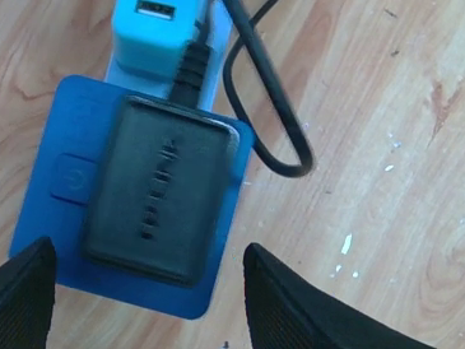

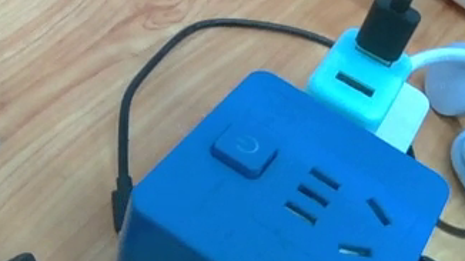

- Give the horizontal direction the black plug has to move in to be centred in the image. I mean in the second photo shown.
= left
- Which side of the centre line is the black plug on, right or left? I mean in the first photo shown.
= left
